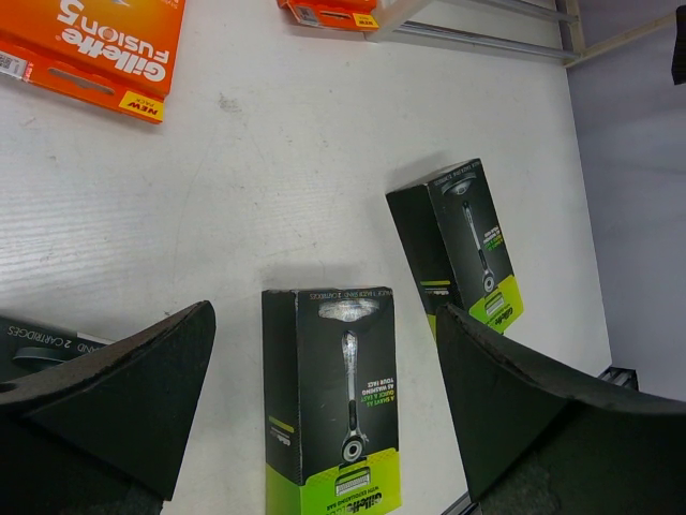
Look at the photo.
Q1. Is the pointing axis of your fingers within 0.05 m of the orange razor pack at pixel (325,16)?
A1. yes

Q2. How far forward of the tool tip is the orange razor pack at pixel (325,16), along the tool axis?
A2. 324 mm

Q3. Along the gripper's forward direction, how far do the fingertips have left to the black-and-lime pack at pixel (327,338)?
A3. 73 mm

